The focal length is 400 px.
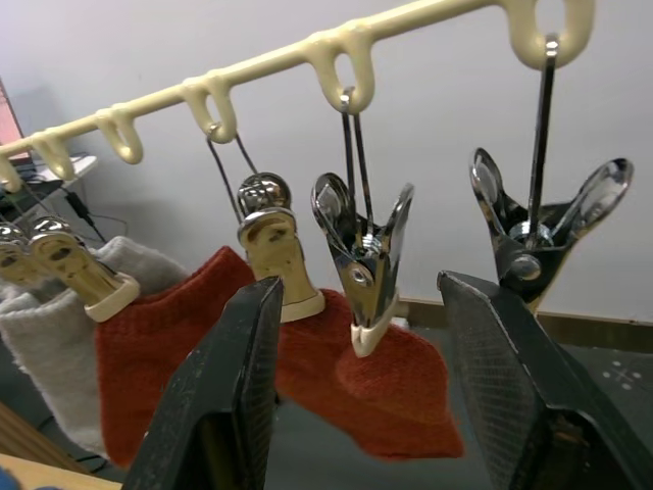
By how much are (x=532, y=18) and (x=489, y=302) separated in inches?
3.07

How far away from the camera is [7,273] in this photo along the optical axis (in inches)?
7.49

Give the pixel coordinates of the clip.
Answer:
[361, 270]

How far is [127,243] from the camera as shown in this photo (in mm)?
201

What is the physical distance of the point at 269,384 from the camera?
0.259 ft

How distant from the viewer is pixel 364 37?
0.12 metres

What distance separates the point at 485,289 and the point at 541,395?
2.8 cm

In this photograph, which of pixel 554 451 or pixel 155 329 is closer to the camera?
pixel 554 451

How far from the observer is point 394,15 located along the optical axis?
0.12 meters

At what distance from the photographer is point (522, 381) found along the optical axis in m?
0.07

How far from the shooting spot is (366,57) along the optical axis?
0.409 feet

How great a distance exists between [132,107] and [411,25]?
0.11 meters

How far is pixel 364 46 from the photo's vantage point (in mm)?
123

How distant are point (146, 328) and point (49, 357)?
0.208ft

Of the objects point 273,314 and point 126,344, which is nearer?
point 273,314

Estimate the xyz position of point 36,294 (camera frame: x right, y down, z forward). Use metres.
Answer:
(-0.150, 0.026, 0.203)

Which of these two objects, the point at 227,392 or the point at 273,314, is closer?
the point at 227,392

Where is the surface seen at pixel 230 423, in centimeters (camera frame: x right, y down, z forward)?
(-1.5, 2.7, 6.0)
